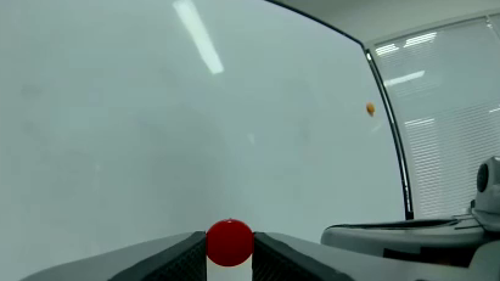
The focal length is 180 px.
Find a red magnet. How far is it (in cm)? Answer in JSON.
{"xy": [230, 243], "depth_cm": 9.3}
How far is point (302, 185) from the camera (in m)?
0.273
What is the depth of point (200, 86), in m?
0.266
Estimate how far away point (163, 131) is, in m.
0.231
